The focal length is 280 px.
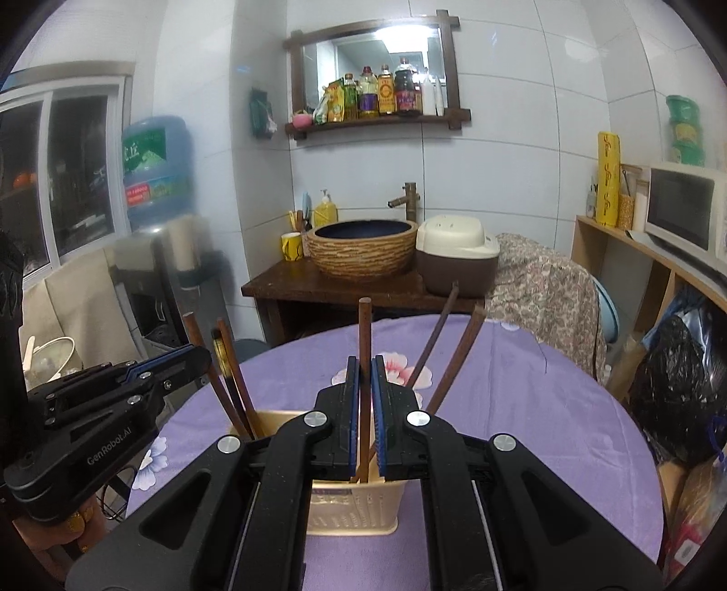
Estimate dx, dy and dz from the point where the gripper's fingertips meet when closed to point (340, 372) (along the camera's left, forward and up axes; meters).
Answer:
(0.044, 0.348, -0.102)

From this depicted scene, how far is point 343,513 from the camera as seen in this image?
0.18m

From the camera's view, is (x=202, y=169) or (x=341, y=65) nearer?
(x=202, y=169)

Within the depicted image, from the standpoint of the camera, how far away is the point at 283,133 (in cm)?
105.5

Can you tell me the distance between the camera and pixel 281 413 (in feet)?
0.70

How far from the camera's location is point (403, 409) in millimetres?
85

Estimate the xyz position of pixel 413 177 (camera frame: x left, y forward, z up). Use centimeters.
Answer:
(-19.9, 105.9, 47.3)

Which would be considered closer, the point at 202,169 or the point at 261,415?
the point at 261,415

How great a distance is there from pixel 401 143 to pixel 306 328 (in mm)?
858

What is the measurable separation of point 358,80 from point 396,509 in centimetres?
126.3

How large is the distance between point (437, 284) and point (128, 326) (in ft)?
3.88

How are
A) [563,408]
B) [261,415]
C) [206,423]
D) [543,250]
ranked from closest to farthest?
[261,415]
[563,408]
[206,423]
[543,250]

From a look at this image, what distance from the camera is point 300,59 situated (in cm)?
90.6

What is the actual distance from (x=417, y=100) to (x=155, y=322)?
1.29 metres

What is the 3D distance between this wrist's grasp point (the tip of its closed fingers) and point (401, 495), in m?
0.13

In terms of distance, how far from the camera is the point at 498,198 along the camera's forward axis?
100.2 cm

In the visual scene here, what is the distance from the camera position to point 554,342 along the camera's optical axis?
0.69 metres

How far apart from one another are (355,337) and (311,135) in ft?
3.16

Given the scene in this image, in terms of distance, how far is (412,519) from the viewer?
23.1cm

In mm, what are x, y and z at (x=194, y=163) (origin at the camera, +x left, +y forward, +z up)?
(637, 822, 486)

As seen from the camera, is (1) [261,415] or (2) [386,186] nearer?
(1) [261,415]

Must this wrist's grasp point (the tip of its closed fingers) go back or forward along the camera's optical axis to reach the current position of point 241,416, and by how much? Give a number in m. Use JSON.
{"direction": "forward", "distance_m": 0.072}

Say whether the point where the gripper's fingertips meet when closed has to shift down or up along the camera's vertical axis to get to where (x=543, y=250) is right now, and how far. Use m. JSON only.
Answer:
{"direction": "up", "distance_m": 0.172}

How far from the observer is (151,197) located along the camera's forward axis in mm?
686

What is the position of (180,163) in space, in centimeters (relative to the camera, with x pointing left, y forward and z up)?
(64.9, 74.8, 45.5)

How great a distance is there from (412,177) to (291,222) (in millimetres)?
571

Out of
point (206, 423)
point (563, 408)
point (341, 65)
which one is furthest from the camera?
point (341, 65)
